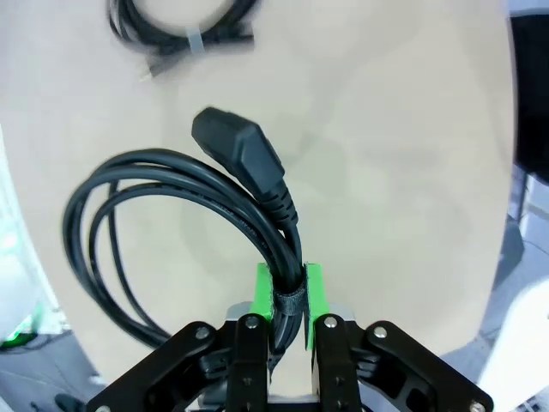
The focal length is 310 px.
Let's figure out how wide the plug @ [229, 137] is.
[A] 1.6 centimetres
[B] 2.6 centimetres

A

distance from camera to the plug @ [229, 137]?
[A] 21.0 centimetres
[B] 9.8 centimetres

B

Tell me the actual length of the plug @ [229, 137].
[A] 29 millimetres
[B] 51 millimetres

B

